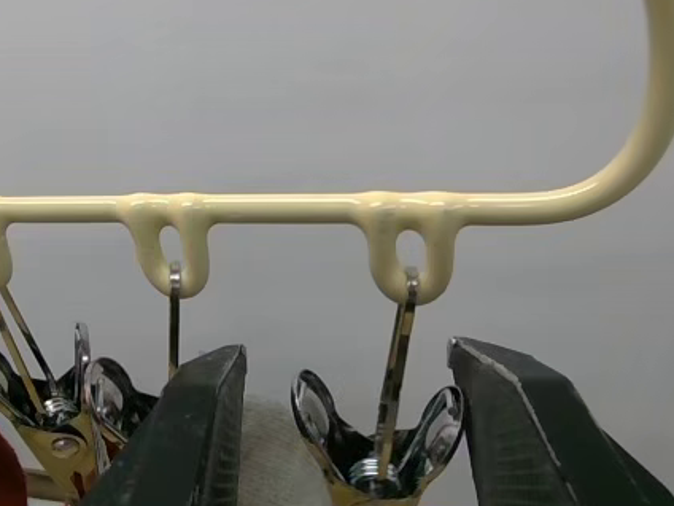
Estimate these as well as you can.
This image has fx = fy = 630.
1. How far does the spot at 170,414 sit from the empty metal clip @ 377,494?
Around 7.3 centimeters, point to point.
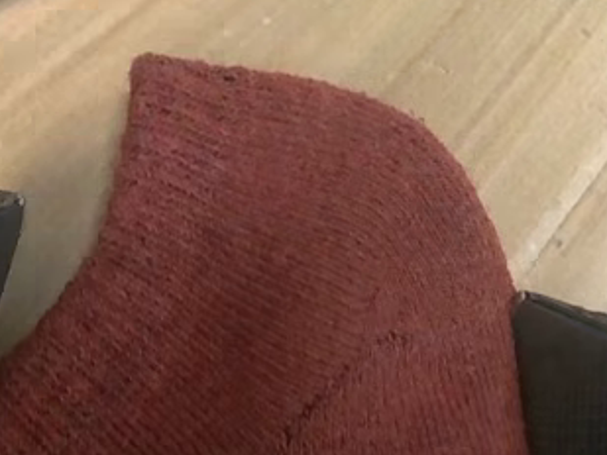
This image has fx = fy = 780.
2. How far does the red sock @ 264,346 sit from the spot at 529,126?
Around 6.3 centimeters, point to point.
